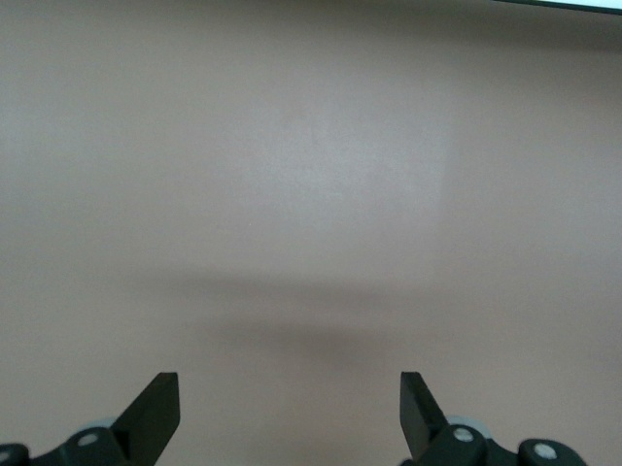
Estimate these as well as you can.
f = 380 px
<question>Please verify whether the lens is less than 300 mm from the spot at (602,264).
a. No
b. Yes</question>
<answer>a</answer>
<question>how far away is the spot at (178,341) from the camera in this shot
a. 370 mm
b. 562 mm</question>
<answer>b</answer>
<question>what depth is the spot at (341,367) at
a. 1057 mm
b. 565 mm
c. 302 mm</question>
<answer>b</answer>
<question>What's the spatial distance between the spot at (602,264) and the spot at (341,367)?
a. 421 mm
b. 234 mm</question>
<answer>a</answer>
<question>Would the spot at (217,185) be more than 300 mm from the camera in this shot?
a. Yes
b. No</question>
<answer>a</answer>
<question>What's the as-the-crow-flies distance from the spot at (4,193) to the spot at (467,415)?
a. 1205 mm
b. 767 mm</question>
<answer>b</answer>
